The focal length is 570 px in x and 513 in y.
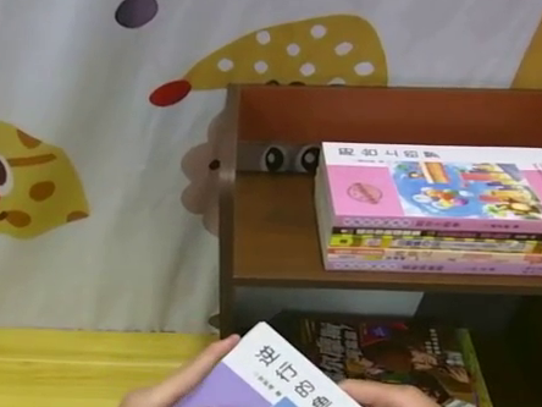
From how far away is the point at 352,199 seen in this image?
0.485 meters

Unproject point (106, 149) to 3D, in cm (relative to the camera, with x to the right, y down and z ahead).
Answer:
(-17.3, -6.2, 61.0)

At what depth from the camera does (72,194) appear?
0.639m

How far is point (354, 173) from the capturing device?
0.523 meters

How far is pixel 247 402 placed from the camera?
16.59 inches

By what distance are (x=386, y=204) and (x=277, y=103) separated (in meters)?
0.172

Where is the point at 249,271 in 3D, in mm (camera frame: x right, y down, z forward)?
(-19, 66, 506)

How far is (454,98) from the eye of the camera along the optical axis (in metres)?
0.613

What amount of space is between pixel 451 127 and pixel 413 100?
0.165 ft

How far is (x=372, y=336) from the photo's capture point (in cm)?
72.2

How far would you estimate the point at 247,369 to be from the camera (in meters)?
0.421

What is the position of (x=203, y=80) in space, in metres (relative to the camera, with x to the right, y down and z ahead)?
(-0.066, -0.129, 0.583)

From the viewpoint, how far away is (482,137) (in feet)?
2.056

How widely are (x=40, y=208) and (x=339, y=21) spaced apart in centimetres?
37.6

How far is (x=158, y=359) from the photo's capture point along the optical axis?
0.746 meters
